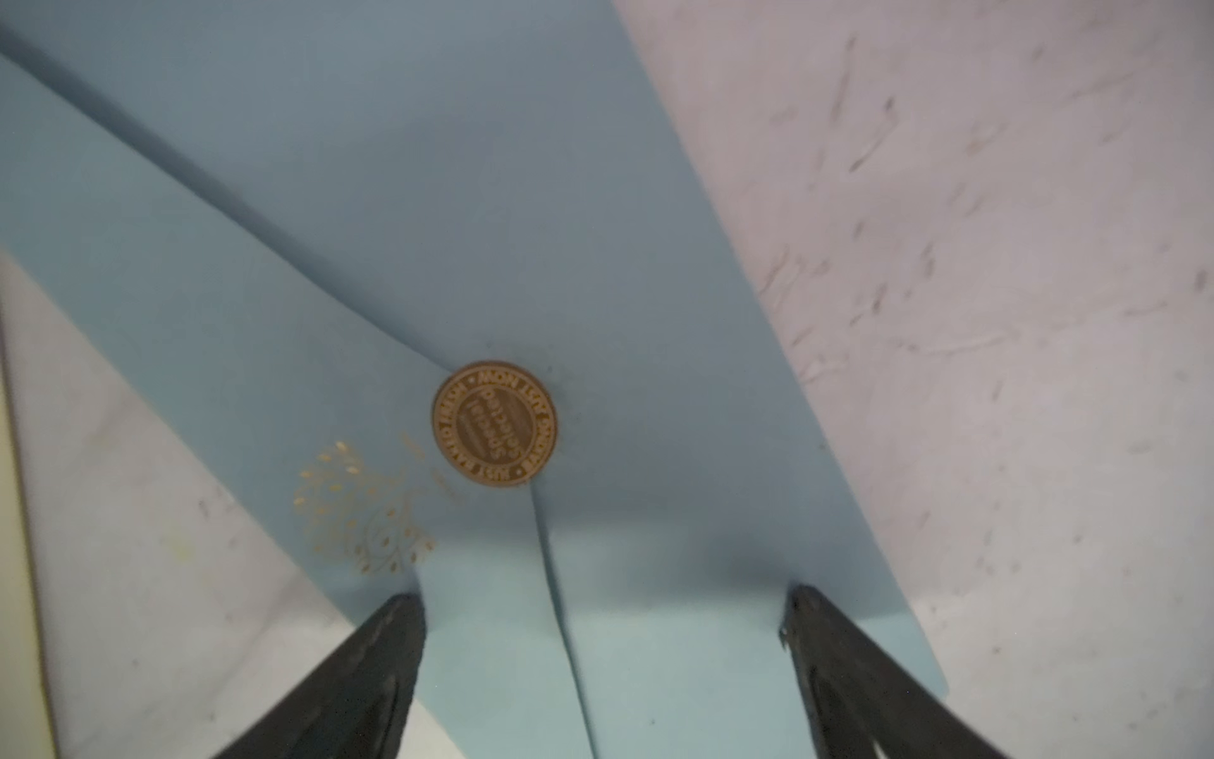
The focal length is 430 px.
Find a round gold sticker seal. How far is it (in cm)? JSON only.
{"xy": [494, 424], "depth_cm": 8.7}
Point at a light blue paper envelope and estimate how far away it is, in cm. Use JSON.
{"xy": [592, 262], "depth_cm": 8.1}
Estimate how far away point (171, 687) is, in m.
0.104
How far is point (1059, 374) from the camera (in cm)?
8.6
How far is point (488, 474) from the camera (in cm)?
9.0
